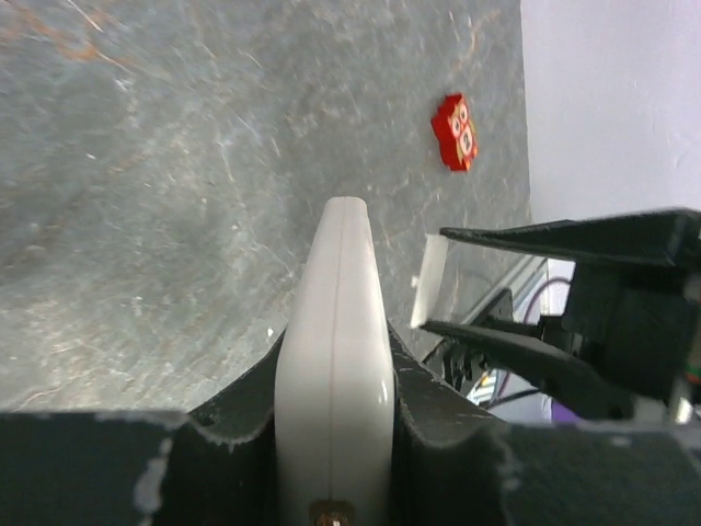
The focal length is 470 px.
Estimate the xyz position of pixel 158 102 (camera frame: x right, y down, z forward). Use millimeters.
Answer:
(-97, -81, 235)

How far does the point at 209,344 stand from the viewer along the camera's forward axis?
0.270 m

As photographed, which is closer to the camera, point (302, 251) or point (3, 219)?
point (3, 219)

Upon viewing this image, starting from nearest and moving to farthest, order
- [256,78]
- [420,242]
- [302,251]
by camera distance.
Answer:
[256,78], [302,251], [420,242]

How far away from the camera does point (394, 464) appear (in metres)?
0.065

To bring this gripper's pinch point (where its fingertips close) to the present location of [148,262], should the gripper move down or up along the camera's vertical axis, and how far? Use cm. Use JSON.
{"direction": "up", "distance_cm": 2.0}

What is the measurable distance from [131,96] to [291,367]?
0.660 ft

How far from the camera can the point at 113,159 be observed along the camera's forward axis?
21.9 cm

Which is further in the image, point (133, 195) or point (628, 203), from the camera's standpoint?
point (628, 203)

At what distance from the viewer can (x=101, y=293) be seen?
219mm

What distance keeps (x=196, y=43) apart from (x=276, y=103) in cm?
6.3

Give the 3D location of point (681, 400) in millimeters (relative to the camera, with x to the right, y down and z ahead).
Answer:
(125, 52, 177)

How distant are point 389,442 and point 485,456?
41mm

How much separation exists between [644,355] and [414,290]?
272mm

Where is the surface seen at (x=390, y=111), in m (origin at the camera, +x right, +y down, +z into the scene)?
(0.034, -0.130, 0.405)

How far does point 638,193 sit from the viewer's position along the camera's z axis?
69.9 cm

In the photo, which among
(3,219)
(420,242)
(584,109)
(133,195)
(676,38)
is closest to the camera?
(3,219)

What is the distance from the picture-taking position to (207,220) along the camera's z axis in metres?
0.263

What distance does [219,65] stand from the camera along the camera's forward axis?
0.863 ft

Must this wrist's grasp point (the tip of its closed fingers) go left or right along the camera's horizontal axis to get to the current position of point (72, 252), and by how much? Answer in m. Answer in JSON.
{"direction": "left", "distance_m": 0.120}

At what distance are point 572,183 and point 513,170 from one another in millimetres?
144

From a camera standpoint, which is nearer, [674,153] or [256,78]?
[256,78]

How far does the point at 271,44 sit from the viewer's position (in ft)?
0.961

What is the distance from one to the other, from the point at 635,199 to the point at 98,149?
731mm

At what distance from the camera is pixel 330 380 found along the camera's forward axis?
72 millimetres

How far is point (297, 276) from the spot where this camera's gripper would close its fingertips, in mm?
179

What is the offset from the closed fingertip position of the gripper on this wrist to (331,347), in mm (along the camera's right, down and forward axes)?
(0, -6, -72)
